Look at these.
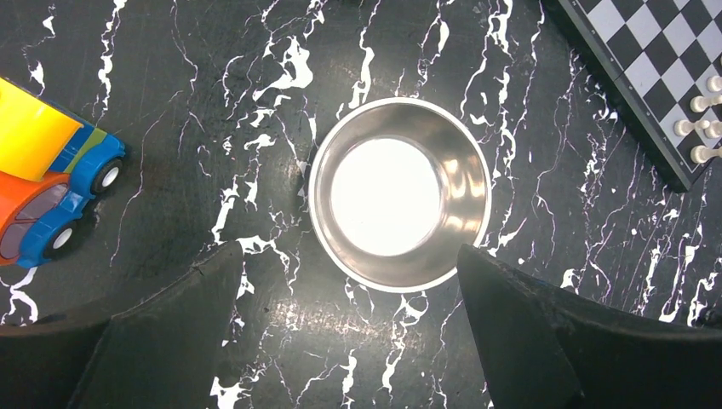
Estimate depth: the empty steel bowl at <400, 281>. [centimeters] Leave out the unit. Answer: 26.8
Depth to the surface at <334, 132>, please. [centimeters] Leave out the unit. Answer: 25.0
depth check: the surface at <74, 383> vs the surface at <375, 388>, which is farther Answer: surface at <375, 388>
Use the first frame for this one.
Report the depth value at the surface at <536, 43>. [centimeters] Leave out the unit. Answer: 33.7
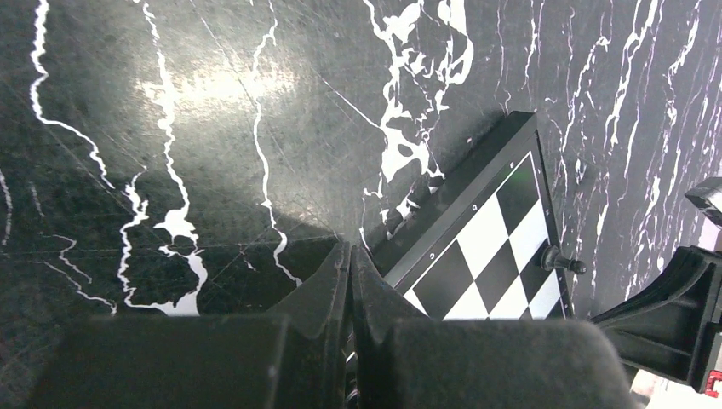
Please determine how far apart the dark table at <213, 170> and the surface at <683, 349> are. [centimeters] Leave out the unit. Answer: 35.7
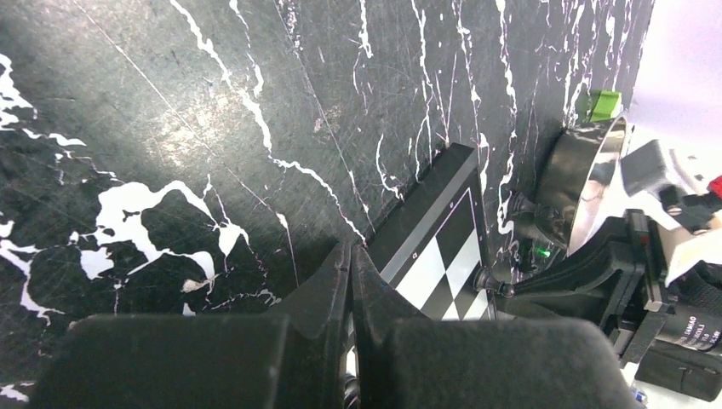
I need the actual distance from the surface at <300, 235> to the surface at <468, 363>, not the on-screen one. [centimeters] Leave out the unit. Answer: 10.5
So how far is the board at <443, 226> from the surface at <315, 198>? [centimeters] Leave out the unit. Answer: 7.2
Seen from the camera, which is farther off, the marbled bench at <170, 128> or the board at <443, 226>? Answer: board
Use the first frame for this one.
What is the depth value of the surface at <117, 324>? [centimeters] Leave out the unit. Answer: 7.2
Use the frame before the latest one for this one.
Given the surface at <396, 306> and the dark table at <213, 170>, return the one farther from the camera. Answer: dark table at <213, 170>
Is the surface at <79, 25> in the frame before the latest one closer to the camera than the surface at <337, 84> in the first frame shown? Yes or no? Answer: yes
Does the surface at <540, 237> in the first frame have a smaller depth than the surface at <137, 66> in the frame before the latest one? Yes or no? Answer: no
